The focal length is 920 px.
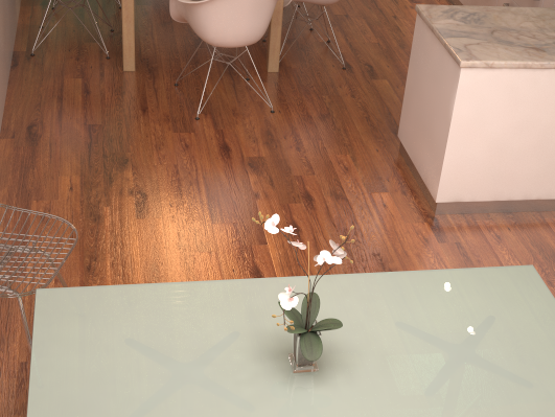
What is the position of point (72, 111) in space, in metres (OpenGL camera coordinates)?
(-1.21, 0.58, -5.59)

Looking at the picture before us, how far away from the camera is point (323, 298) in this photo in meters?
3.30

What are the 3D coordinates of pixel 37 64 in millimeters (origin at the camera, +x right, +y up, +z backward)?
(-1545, 929, -6106)

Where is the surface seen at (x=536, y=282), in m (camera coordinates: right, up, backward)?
(0.99, -0.28, -3.47)

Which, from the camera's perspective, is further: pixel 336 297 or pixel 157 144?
pixel 157 144

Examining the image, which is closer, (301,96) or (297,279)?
(297,279)

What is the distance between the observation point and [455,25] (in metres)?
4.79

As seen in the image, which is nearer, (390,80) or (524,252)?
(524,252)

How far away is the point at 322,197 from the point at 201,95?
135 centimetres

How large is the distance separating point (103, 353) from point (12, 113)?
2.90 metres

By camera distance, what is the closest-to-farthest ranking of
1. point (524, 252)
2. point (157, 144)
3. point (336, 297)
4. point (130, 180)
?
point (336, 297)
point (524, 252)
point (130, 180)
point (157, 144)

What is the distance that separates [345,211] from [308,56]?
2.03 m

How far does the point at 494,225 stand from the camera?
485cm

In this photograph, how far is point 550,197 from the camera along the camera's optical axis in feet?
16.2

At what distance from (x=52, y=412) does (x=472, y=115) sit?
267 centimetres

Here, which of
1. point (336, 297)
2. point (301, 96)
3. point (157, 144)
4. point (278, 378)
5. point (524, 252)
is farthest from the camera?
point (301, 96)

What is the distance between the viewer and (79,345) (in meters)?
3.01

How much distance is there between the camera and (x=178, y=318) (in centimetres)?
315

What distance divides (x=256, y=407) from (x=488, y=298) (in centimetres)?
104

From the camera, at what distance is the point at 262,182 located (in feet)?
16.6

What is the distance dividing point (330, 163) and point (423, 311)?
212 centimetres

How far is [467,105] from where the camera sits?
4534 millimetres

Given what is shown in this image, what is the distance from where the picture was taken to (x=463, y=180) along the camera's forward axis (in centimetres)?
478
